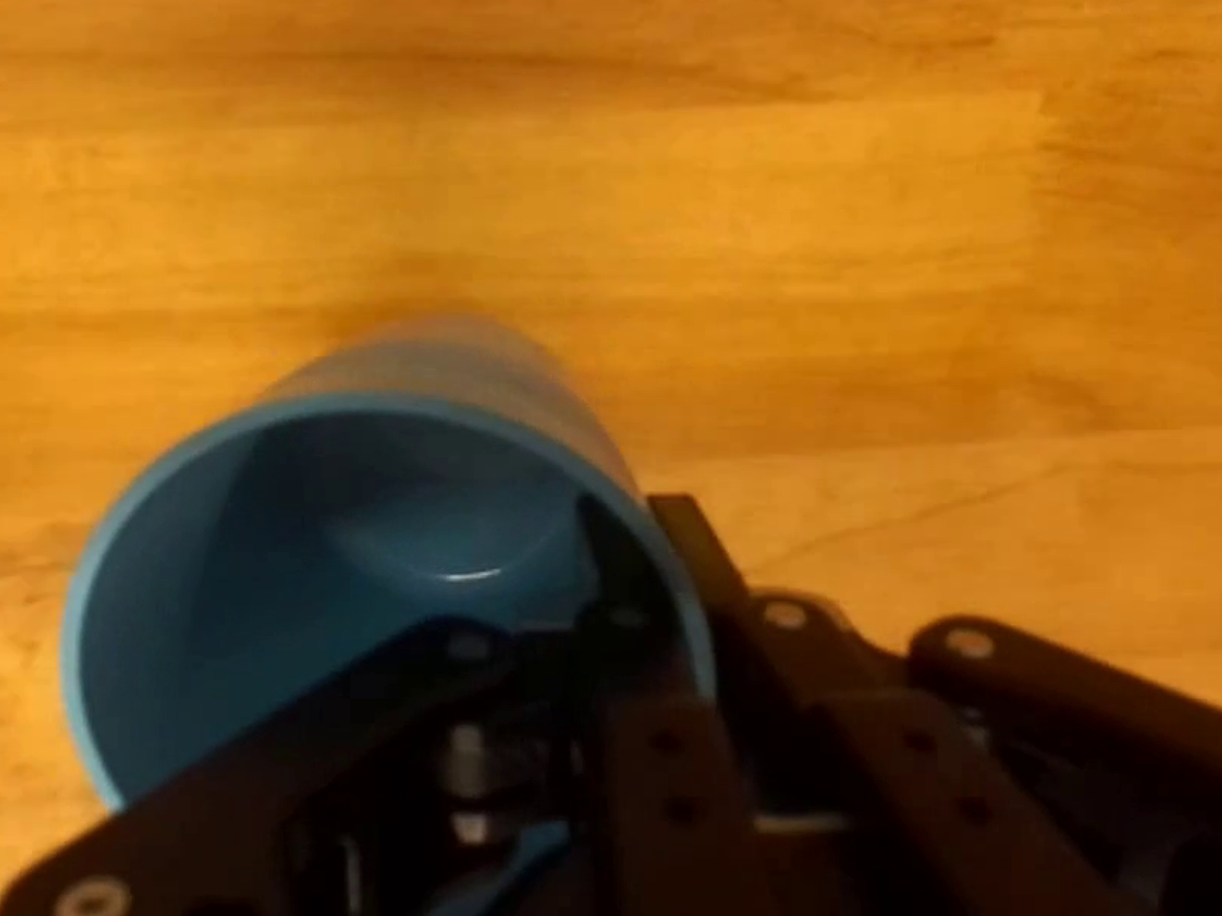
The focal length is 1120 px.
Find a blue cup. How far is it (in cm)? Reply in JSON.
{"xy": [357, 513], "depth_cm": 21.7}
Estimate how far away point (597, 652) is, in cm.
12.1
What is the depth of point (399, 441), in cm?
21.9
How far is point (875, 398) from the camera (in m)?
0.25
